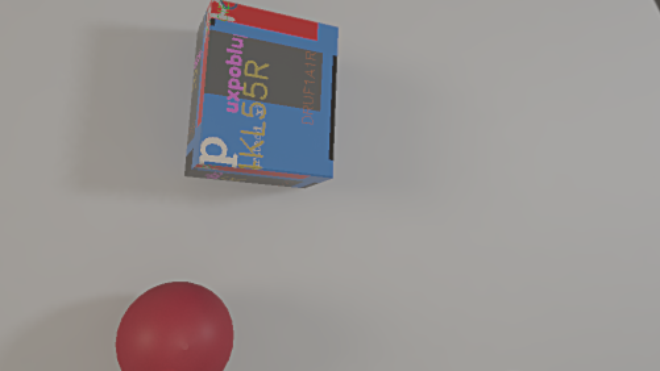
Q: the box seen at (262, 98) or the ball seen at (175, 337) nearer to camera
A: the ball
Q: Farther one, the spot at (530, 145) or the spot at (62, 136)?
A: the spot at (530, 145)
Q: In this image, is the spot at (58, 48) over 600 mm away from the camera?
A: no
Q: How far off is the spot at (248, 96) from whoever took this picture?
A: 217 mm
